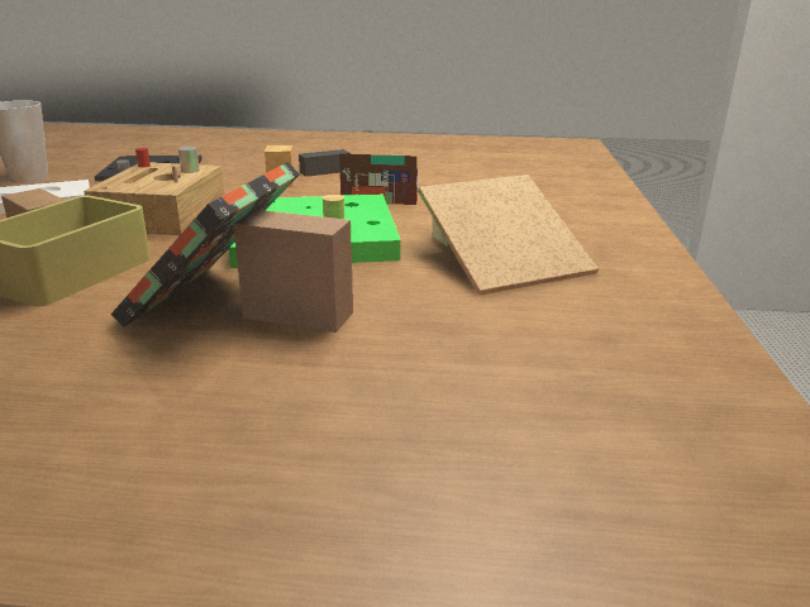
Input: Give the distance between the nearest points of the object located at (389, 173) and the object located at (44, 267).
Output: about 29.1 centimeters
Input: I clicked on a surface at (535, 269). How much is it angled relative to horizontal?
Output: about 24 degrees
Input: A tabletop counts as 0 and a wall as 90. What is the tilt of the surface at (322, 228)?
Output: about 2 degrees
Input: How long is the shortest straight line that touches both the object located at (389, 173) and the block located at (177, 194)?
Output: about 16.3 centimeters
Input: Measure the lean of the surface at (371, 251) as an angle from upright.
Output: about 0 degrees
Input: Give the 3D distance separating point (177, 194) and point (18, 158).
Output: about 37.2 centimeters
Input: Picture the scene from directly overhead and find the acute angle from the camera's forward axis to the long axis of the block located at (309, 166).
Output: about 63 degrees
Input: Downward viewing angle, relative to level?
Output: about 26 degrees
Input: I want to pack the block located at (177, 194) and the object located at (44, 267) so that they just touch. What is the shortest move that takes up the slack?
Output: about 4.6 centimeters
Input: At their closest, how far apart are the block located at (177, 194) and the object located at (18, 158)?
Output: about 19.9 centimeters
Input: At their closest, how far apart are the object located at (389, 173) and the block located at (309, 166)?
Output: about 12.5 centimeters
